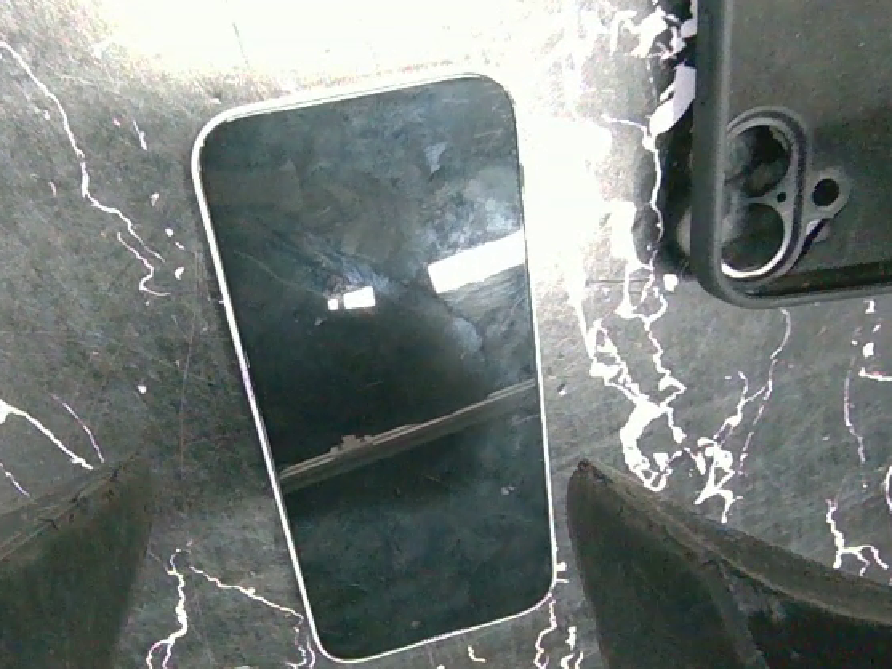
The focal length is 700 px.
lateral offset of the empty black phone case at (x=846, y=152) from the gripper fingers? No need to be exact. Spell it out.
one hundred twenty millimetres right
